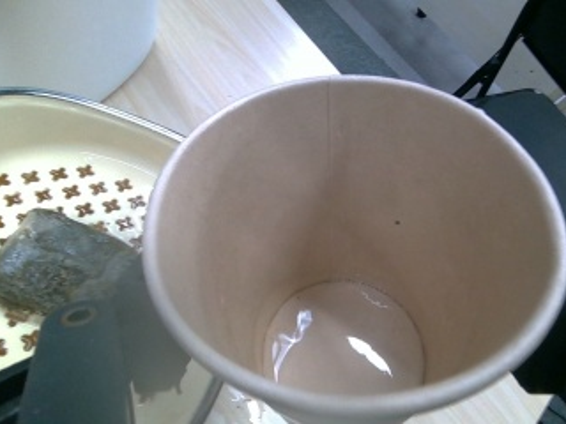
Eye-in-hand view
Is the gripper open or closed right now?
I can't tell whether it's open or closed, because only a dark part at the lower left is visible.
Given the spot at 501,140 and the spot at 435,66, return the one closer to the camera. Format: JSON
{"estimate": "spot at 501,140"}
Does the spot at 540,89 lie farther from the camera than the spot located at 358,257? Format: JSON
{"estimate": true}
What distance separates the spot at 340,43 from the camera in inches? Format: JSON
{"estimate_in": 61.5}
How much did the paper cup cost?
Can't tell from a photo.
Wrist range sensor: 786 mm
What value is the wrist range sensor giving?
786 mm
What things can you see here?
I can see a paper cup, a cream tray with cross-shaped holes, a dark greyish lump on the tray, part of a white container, a light wooden table and a black chair.
